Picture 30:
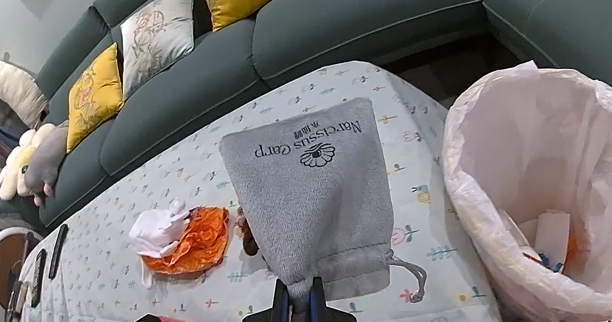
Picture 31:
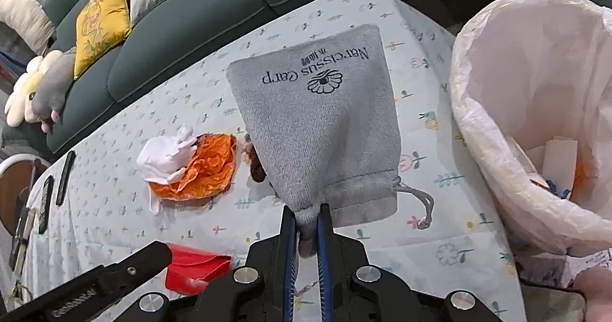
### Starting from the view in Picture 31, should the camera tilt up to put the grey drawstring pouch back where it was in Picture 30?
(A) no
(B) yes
B

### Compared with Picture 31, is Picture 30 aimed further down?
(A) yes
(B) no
B

